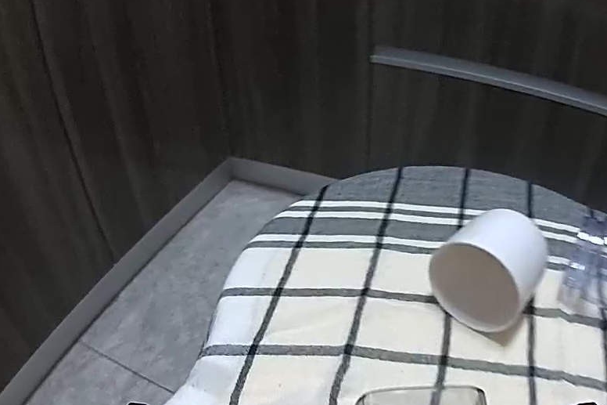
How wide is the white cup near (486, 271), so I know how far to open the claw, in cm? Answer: 8.4
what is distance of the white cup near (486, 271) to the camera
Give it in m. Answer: 0.292
